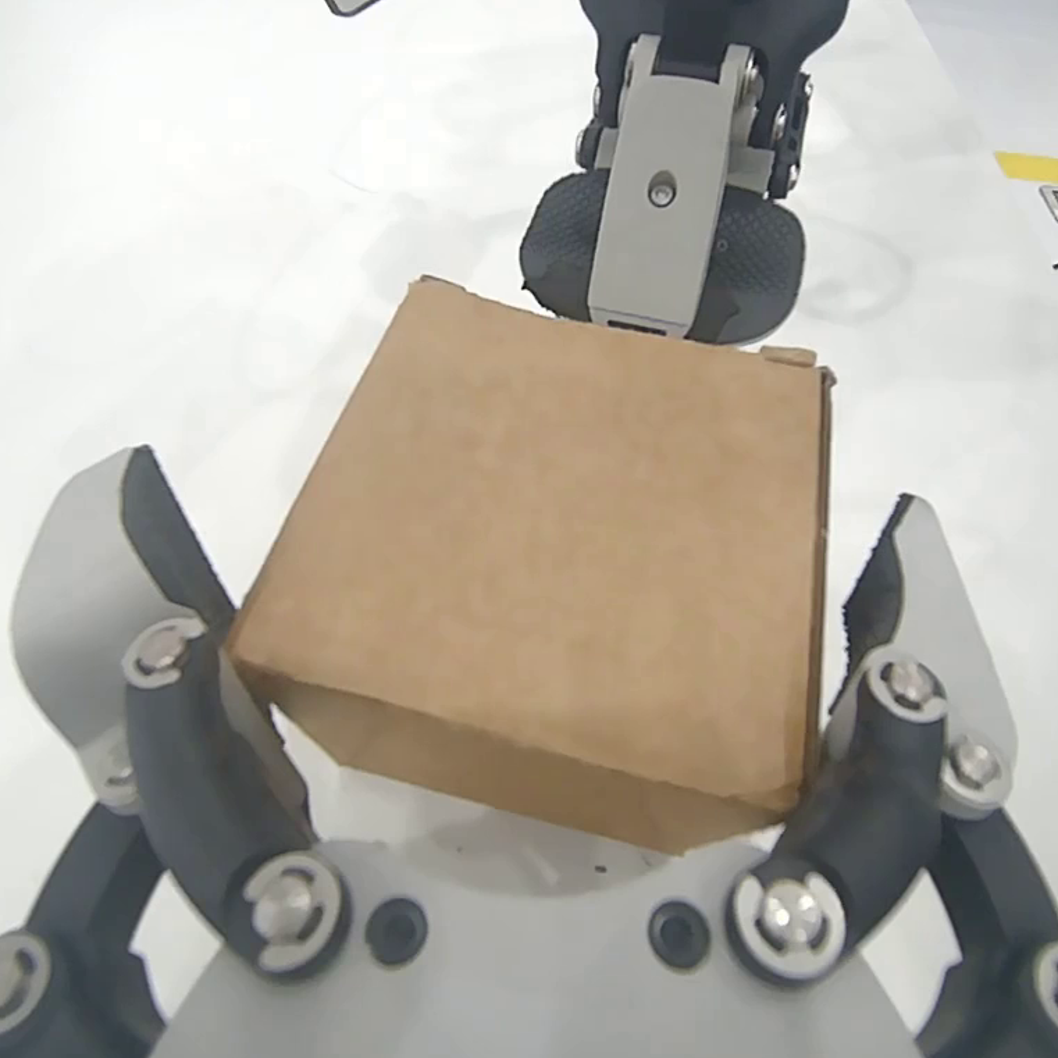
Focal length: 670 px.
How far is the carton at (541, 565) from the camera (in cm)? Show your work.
Physical span ~ 8.0 cm
Edge pixels: (287, 517), (821, 618)
Apparent span = sqrt((821 - 287)**2 + (618 - 517)**2) = 543 px
Distance from the camera = focal length * physical span / apparent span = 670 * 8.0 / 543 = 9.9 cm
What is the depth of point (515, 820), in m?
0.15
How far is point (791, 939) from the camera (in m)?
0.06
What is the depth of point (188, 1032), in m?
0.05
